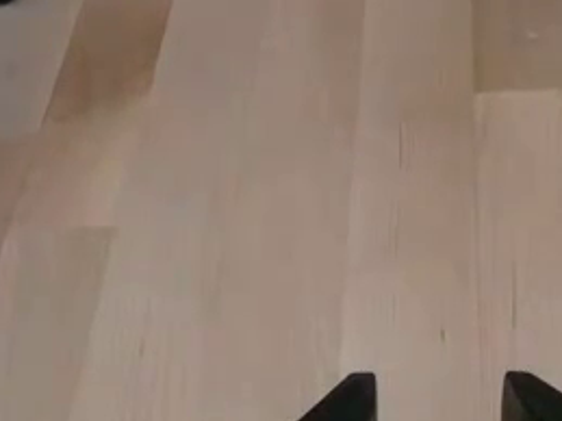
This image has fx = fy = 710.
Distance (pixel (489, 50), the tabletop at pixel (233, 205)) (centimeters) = 12.3
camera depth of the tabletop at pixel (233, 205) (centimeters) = 27.9
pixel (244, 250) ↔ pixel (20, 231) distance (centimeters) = 9.6
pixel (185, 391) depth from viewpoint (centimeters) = 24.0
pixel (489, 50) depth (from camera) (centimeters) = 29.0
